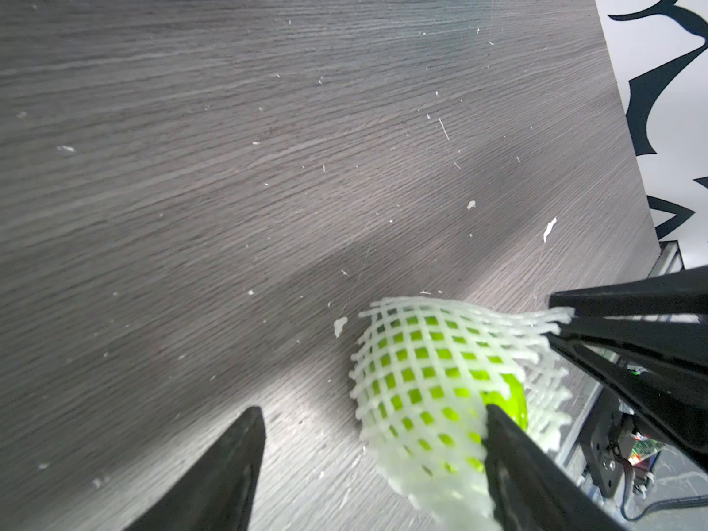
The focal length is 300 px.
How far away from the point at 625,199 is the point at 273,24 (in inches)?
18.63

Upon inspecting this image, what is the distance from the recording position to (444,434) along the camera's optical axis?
10.2 cm

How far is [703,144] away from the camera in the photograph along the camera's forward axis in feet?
1.305

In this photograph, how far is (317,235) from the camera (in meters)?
0.160

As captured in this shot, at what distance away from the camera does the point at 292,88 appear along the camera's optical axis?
6.19 inches

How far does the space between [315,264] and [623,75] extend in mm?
576

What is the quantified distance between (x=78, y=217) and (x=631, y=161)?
0.598m

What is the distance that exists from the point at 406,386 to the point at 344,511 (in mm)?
89

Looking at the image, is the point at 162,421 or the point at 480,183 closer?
the point at 162,421

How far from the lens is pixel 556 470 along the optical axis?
67mm

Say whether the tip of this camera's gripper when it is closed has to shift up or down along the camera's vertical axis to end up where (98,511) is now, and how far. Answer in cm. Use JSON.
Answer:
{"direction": "down", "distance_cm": 3.4}

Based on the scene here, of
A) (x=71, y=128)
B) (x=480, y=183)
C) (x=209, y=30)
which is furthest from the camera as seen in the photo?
(x=480, y=183)

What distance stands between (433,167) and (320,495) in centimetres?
19.5

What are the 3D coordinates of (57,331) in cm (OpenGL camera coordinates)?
(-10.4, -2.2, -10.9)

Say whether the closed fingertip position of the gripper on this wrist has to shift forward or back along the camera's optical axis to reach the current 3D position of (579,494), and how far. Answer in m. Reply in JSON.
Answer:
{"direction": "back", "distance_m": 0.036}

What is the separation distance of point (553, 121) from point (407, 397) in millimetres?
324

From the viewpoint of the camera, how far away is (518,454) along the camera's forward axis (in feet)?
0.237

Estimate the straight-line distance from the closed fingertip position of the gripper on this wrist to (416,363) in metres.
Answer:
0.033

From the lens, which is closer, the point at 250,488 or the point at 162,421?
the point at 250,488

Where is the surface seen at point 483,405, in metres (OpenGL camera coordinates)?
(0.044, -0.045, -0.101)

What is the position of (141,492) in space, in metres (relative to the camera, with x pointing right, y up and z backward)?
(-0.080, -0.080, -0.118)

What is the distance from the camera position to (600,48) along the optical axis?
38.1 centimetres

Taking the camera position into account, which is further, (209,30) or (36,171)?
(209,30)

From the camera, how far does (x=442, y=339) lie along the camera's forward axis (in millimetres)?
124

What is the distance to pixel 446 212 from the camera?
0.209 metres

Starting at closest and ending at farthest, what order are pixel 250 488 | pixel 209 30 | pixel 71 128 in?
pixel 250 488 → pixel 71 128 → pixel 209 30

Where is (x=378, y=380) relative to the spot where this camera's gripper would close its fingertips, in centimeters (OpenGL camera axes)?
(0.7, 0.0, -3.5)
